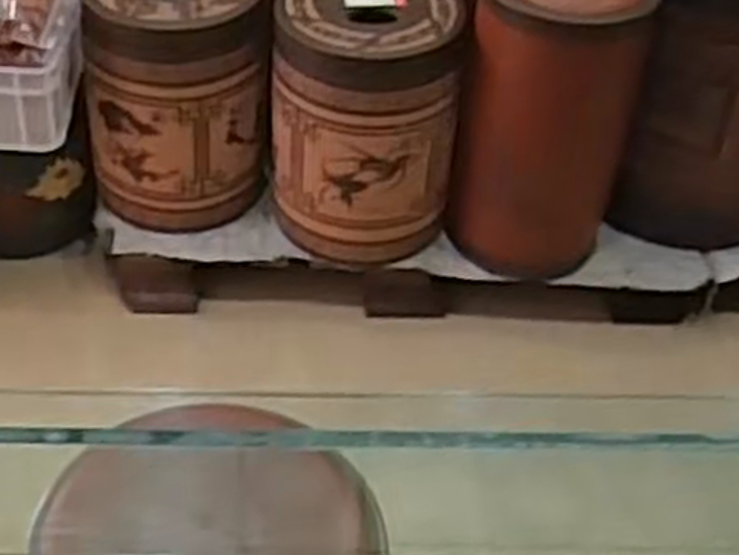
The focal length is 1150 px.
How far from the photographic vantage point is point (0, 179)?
190.1 centimetres

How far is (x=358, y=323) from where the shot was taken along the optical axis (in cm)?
200.6

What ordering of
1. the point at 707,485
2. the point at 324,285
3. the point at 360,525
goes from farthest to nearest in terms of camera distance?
the point at 324,285 > the point at 360,525 > the point at 707,485

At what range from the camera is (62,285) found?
1975 mm

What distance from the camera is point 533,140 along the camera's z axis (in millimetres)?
1815

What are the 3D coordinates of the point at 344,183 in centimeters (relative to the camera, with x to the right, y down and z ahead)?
(-4.0, -14.7, 178.3)

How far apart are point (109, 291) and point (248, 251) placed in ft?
0.84

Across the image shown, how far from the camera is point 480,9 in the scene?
5.596 feet

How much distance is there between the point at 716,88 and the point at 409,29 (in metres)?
0.46

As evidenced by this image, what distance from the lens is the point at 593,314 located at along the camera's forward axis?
6.493 feet

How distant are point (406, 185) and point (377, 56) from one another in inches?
9.31

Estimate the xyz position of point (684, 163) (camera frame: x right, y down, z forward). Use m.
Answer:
(0.476, -0.176, 1.787)

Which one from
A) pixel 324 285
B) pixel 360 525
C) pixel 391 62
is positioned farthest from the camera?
pixel 324 285

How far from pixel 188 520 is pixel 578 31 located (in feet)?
3.23

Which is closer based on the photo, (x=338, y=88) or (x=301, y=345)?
(x=338, y=88)

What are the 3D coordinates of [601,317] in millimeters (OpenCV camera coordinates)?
(385, 63, 1977)

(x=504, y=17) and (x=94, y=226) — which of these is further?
(x=94, y=226)

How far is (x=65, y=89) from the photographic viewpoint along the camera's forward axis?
1.77 meters

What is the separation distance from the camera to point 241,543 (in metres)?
1.00

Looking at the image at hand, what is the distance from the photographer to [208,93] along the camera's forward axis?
1.76m

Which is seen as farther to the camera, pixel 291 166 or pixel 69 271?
pixel 69 271

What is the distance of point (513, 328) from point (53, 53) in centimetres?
89.4

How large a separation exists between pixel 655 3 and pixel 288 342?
2.694 feet
